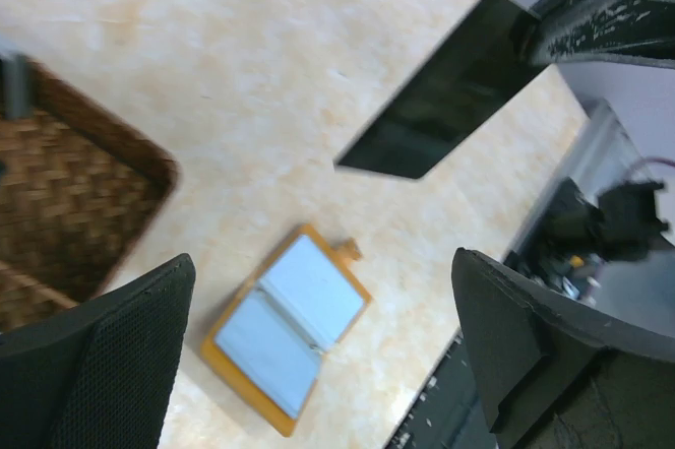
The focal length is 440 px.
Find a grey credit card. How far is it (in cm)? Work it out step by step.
Location: (473, 75)
Endpoints: (383, 173), (531, 14)
Size in pixels = sqrt((531 - 383)**2 + (173 - 14)**2) = 217 px
Physical size ~ 8.2 cm
Depth = focal length * physical size / size in pixels = 440 * 8.2 / 217 = 16.6 cm
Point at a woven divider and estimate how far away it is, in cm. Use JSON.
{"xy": [36, 248], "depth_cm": 31.0}
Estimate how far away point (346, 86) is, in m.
0.48
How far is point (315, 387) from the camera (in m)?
0.40
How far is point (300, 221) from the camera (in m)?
0.42
